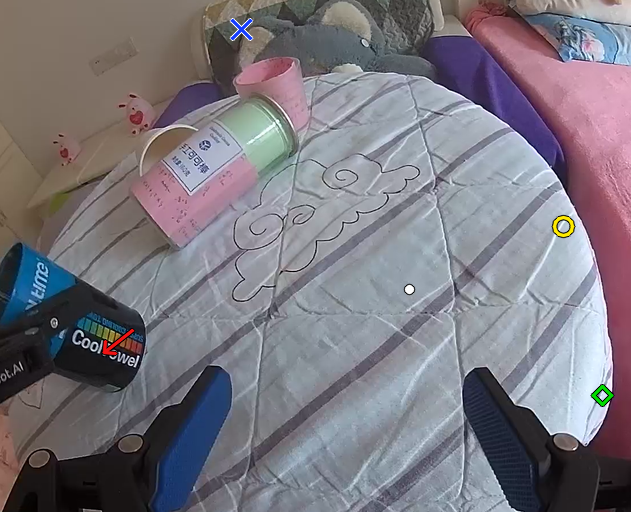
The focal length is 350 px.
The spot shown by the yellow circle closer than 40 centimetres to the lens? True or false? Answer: True
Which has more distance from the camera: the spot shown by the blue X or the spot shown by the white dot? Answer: The spot shown by the blue X
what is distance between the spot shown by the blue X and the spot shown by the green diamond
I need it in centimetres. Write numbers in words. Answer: One hundred thirteen centimetres
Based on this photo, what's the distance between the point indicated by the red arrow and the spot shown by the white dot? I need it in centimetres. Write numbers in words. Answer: Nineteen centimetres
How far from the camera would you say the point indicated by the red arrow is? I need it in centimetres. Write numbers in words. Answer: Eighteen centimetres
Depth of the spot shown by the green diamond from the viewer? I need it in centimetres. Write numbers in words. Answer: Fifteen centimetres
